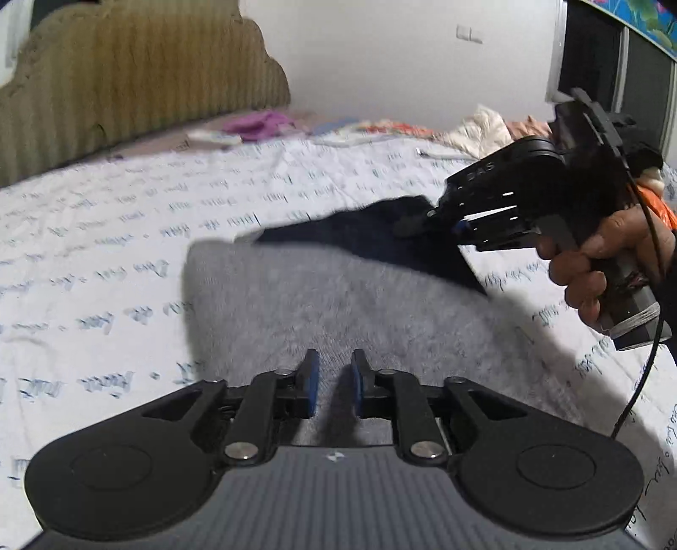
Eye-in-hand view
[request] Taking depth into account, what's the distance between the olive headboard located at (127,85) and the point at (139,351)?
[reply] 1.132 meters.
